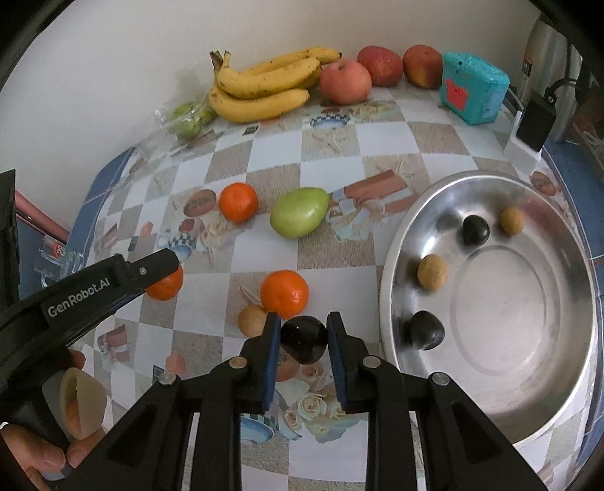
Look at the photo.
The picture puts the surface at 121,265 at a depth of 80 mm.
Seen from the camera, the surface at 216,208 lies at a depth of 256 mm.
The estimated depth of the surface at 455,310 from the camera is 151 mm.
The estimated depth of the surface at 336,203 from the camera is 214 mm.
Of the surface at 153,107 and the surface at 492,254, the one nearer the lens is the surface at 492,254.
